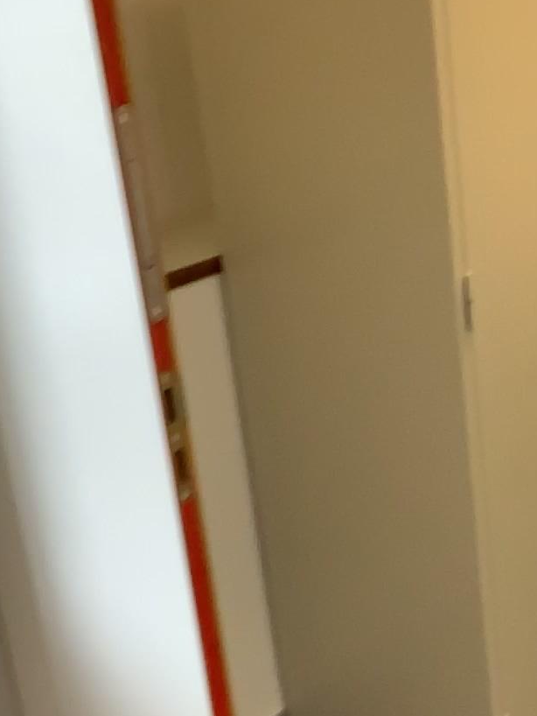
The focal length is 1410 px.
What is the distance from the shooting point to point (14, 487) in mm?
1763

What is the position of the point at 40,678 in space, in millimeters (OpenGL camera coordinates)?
(-302, -427, -1883)

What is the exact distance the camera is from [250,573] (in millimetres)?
2601

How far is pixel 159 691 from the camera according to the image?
1.67 metres

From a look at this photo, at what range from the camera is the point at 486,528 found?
226cm

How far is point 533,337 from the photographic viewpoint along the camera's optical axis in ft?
7.61

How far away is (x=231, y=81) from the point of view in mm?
2292

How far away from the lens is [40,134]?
59.8 inches

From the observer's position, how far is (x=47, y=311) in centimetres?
159

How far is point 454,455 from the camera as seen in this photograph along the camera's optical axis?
88.1 inches

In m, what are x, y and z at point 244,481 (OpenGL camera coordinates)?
(-0.04, -0.22, -2.54)

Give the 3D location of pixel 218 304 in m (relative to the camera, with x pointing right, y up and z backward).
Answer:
(-0.09, 0.09, -2.47)
